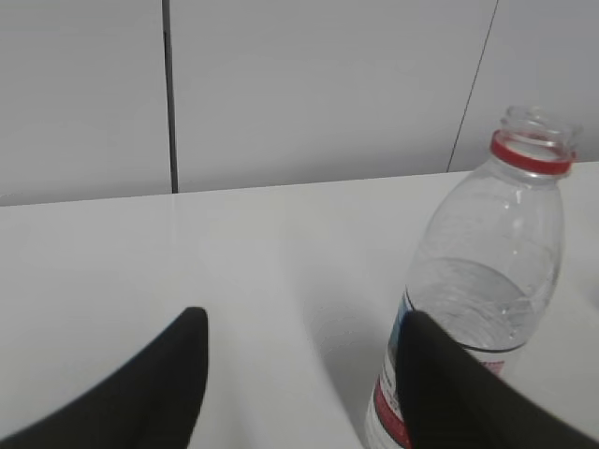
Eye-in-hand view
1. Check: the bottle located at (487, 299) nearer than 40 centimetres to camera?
Yes.
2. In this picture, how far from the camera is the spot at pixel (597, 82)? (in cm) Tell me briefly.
The camera sees the spot at pixel (597, 82) at a depth of 66.1 centimetres.
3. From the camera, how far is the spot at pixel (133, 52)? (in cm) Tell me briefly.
From where the picture was taken, the spot at pixel (133, 52) is about 44.5 centimetres away.
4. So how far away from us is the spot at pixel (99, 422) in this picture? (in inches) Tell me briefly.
The spot at pixel (99, 422) lies at roughly 2.8 inches from the camera.
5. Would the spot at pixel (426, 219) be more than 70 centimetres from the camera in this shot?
No.
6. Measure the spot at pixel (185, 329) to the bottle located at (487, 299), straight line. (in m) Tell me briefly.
The distance from the spot at pixel (185, 329) to the bottle located at (487, 299) is 0.141 metres.
